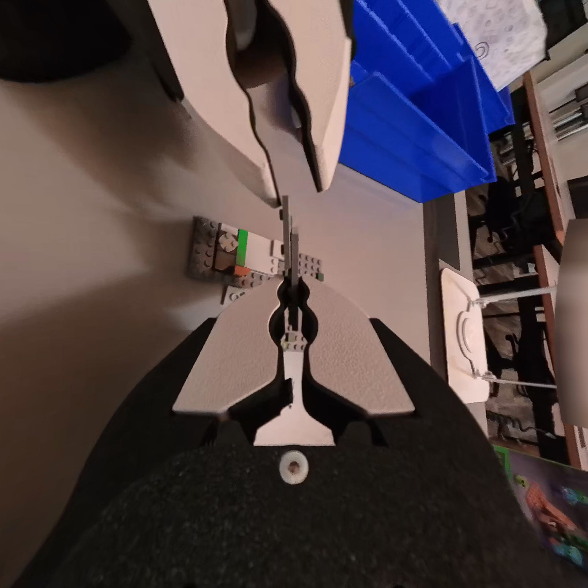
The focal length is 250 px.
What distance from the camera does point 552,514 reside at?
0.28 m

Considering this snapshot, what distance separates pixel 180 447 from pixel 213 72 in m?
0.13

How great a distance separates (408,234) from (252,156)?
1.140ft

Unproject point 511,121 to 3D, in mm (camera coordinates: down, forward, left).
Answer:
(-362, 519, -457)

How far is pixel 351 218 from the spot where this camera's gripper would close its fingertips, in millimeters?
198

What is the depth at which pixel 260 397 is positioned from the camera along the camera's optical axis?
0.223 feet

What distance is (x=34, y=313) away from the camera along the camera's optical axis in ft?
0.43

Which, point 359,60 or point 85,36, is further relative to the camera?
point 359,60

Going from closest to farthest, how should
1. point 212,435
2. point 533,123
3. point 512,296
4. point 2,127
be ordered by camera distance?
point 212,435, point 2,127, point 512,296, point 533,123

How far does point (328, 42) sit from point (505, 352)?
351.7cm

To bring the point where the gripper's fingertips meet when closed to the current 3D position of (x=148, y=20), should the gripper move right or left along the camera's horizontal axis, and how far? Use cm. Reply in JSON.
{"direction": "left", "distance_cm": 5.3}

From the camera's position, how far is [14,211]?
0.438 ft

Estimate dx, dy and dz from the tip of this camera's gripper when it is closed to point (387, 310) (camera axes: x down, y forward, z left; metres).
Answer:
(0.030, 0.178, -0.122)

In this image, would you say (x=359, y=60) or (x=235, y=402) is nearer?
(x=235, y=402)

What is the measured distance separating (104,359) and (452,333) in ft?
1.52

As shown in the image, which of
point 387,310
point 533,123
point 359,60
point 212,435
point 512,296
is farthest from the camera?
point 533,123

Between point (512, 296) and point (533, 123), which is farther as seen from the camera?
point (533, 123)

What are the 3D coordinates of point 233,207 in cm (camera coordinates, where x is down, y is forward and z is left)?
(-7.5, 21.3, 5.2)

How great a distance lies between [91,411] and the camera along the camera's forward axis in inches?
5.44

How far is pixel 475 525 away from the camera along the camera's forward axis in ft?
0.14

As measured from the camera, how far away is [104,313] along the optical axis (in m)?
0.15

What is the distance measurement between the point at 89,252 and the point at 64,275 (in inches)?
0.72

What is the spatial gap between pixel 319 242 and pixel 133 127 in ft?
0.59

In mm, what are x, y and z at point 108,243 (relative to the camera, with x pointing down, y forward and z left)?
(-32, 156, 117)

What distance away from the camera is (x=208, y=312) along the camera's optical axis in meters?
0.19

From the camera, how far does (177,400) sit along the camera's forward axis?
0.07 metres

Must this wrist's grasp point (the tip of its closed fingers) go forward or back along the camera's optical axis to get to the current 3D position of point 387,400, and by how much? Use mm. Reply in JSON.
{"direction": "back", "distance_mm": 78}
